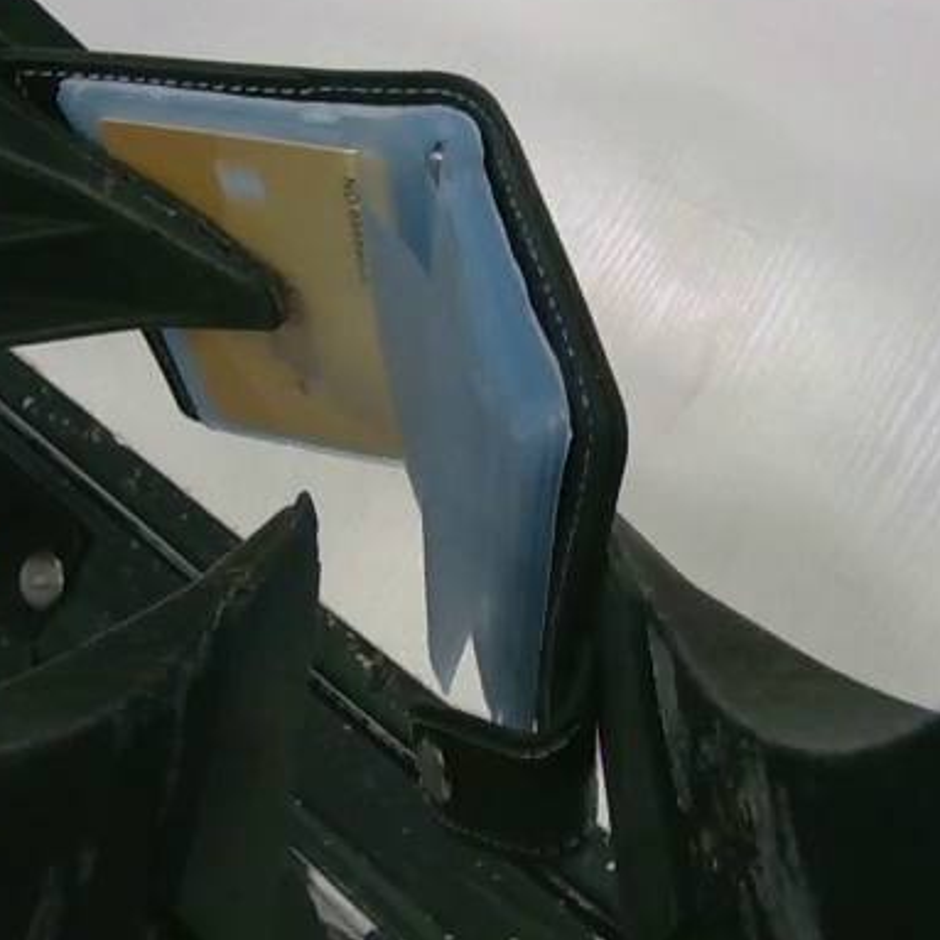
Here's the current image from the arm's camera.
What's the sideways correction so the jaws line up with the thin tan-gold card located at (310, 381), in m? left by 0.031 m
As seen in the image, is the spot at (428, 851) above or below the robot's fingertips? below
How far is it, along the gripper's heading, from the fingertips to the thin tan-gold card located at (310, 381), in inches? about 2.1 in
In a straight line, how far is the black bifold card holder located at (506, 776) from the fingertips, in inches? about 1.5 in
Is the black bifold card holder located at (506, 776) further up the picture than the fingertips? no
